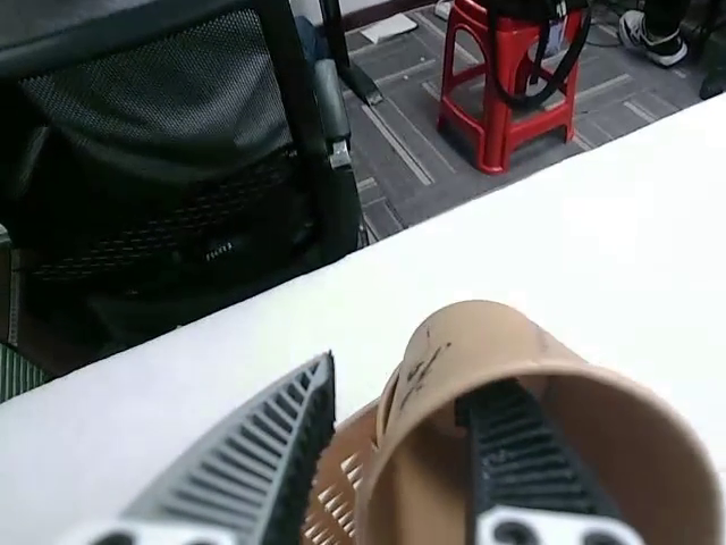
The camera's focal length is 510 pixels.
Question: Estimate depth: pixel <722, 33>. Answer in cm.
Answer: 148.2 centimetres

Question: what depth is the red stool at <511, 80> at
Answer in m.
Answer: 1.241 metres

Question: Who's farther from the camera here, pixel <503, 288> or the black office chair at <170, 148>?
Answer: the black office chair at <170, 148>

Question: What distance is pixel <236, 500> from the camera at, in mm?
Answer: 82 millimetres

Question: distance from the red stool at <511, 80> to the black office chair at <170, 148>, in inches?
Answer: 36.3 inches

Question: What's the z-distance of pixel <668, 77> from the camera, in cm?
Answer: 150.3 centimetres

